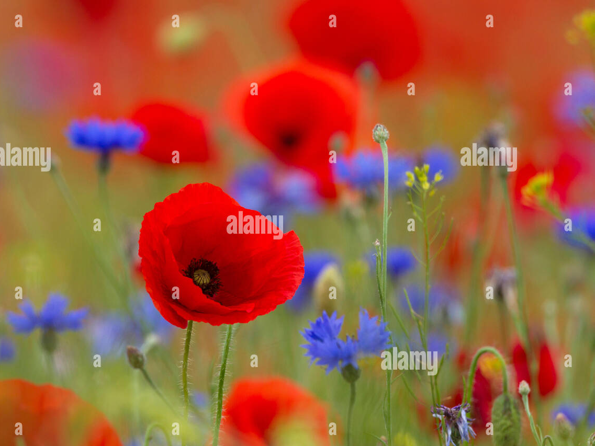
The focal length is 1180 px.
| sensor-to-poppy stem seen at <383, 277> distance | 44.6 centimetres |
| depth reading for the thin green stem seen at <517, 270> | 55.7 centimetres |
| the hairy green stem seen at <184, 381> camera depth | 45.2 centimetres |
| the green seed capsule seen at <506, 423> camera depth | 45.9 centimetres |
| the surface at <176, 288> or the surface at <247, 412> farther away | the surface at <247, 412> |
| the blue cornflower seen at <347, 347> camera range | 45.9 centimetres |
